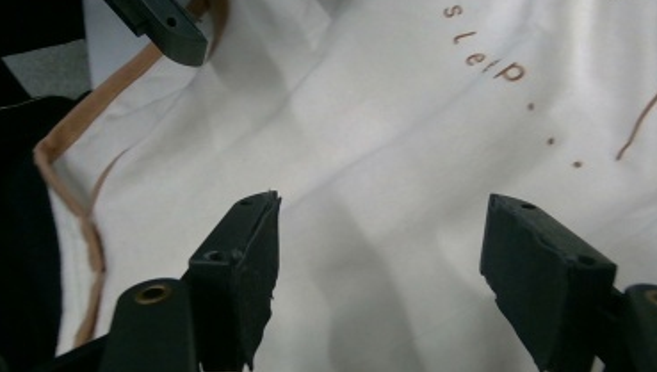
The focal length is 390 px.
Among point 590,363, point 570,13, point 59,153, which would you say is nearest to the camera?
point 590,363

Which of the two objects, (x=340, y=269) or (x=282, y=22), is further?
(x=282, y=22)

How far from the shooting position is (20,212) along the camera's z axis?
0.247 metres

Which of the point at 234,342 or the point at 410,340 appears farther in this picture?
the point at 410,340

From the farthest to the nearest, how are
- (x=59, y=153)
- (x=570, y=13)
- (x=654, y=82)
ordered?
(x=59, y=153)
(x=570, y=13)
(x=654, y=82)

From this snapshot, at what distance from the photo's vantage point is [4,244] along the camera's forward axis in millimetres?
229

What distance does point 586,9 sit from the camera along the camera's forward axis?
166 millimetres

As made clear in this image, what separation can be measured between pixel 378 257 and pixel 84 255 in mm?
124

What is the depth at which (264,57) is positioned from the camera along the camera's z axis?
7.89 inches

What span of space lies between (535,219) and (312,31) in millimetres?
158

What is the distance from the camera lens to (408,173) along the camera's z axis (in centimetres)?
14.8

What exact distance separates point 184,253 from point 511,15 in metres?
0.177

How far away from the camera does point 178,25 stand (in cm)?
13.9

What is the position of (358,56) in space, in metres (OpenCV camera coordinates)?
(0.015, -0.062, 0.185)

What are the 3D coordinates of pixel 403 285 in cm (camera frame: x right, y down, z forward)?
(2.5, 3.4, 12.9)

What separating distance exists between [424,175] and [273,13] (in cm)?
13.3

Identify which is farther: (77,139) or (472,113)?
(77,139)

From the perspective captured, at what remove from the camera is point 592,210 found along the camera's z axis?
12.5 cm

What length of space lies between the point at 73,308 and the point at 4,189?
0.160 meters

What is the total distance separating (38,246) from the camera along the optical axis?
0.759 ft

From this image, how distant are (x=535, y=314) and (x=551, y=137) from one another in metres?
0.091

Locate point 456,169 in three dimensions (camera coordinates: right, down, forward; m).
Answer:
(0.048, -0.006, 0.144)

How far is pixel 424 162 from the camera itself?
0.149 metres
